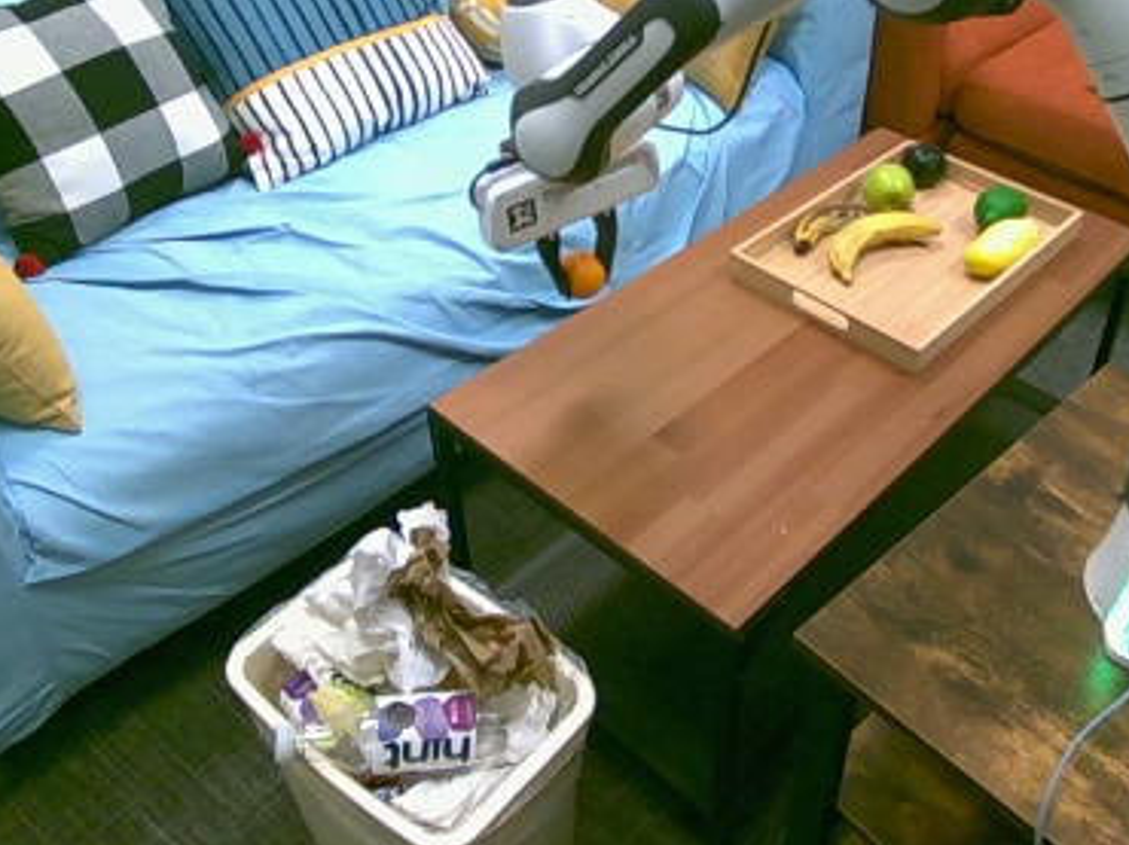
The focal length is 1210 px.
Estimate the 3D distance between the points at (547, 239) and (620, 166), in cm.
10.7
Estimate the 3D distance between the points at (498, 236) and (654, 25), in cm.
34.7
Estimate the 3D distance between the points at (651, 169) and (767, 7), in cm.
36.3
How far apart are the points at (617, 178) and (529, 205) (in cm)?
10.1
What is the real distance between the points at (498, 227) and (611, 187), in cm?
12.9
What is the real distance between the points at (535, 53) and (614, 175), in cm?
18.6
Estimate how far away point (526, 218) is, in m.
1.214
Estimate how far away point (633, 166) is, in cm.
125.6
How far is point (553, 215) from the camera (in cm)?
123.1
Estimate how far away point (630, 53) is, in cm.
95.9
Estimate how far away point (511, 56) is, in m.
1.122
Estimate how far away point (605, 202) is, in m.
1.260
